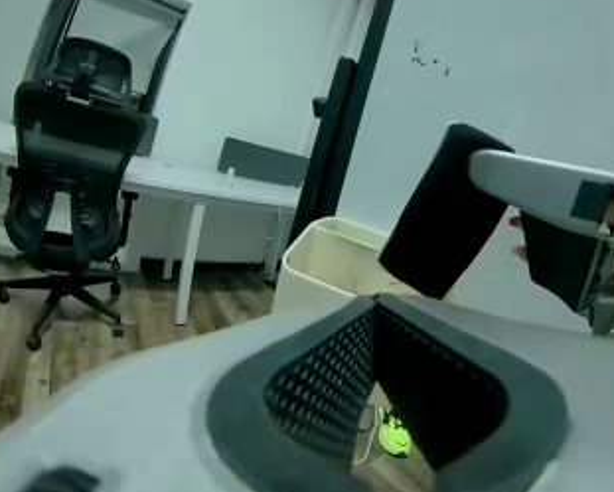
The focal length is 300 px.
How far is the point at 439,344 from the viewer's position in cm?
8.2

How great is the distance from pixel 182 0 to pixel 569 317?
2.31m

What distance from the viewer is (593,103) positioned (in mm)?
181

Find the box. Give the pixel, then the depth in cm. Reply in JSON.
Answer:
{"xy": [326, 253], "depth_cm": 27.2}

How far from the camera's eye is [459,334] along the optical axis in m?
0.08

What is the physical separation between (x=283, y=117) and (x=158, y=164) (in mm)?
1012

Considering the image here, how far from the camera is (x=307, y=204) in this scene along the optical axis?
1.032 feet

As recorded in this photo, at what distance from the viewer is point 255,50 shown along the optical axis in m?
1.86

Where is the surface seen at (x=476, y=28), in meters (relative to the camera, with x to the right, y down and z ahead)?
(0.168, -0.211, 0.213)

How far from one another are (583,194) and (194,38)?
2.21 meters

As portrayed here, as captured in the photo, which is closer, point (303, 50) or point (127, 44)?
point (127, 44)

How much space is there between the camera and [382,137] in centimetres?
27.8

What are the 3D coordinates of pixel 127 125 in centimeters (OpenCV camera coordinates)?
(-72.0, -42.2, 104.6)

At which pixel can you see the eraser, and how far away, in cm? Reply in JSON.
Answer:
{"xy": [445, 216], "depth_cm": 17.3}

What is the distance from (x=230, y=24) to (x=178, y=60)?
443mm

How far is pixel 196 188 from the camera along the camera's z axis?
1458 millimetres

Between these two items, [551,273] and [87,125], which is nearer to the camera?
[551,273]

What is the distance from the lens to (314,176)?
0.31 m
